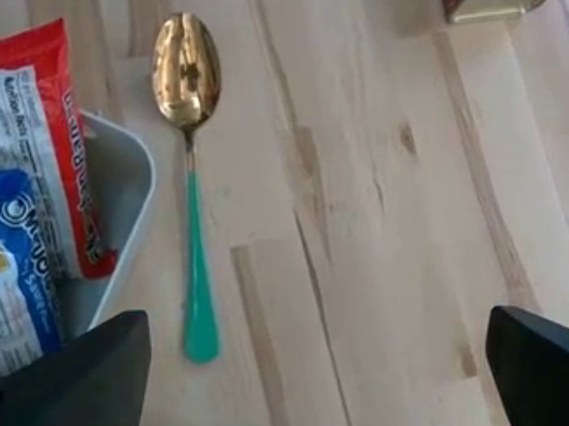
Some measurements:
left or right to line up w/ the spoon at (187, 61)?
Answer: left
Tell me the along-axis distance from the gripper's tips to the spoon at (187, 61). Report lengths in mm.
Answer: 246 mm
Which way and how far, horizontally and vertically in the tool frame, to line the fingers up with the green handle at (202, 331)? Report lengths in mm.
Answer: left 55 mm; down 109 mm
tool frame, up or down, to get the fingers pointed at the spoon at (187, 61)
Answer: up
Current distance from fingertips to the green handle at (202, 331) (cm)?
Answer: 23.1 cm
